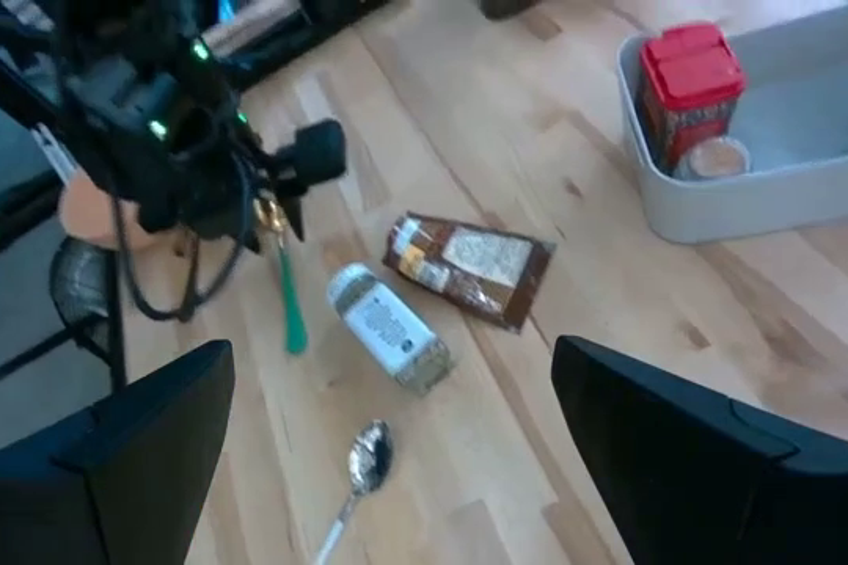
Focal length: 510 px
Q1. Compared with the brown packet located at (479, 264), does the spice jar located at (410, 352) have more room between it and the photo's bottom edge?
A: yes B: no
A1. B

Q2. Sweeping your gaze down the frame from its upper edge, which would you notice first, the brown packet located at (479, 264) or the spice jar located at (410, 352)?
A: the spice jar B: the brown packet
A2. B

